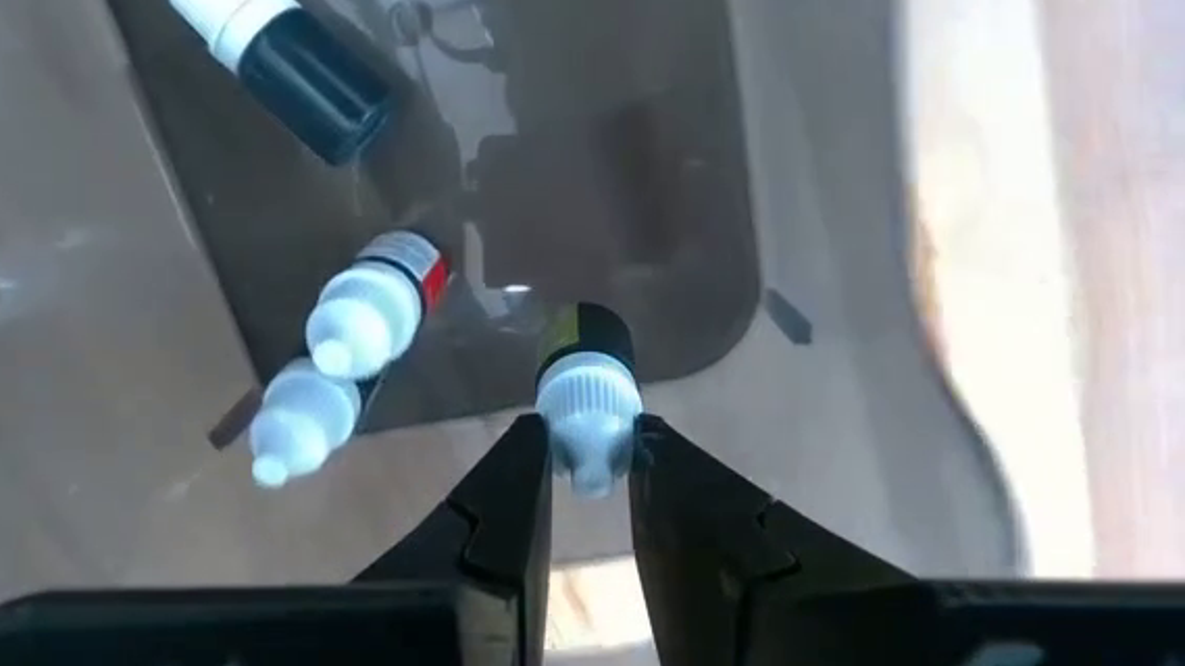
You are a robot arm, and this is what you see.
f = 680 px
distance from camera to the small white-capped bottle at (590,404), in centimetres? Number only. 10.6
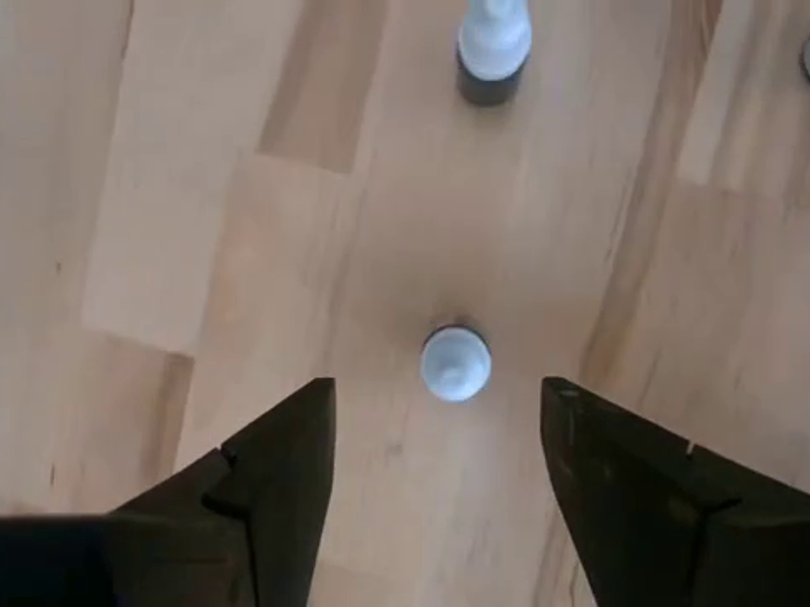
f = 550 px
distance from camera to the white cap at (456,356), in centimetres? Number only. 13.4
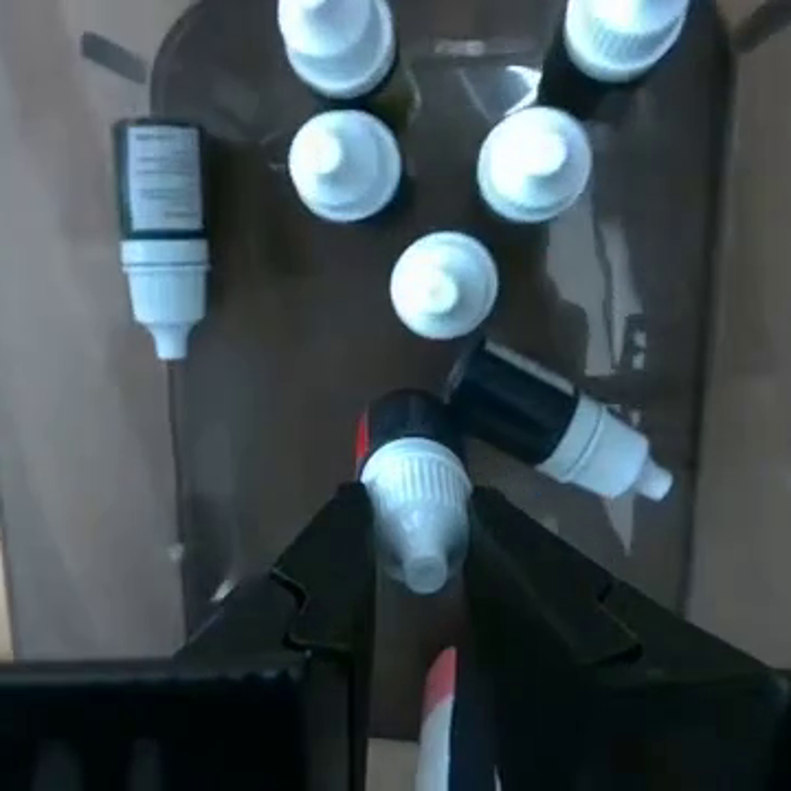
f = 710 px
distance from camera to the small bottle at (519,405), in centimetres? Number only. 13.5
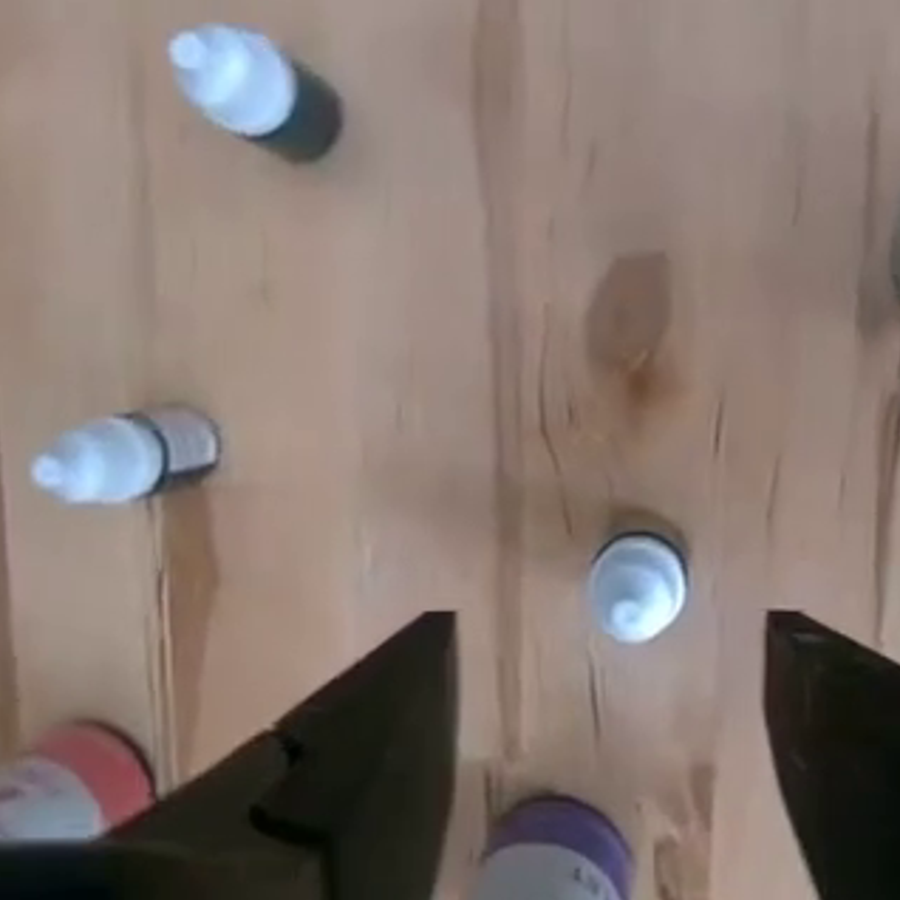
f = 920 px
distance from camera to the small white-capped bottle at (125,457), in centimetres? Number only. 18.1
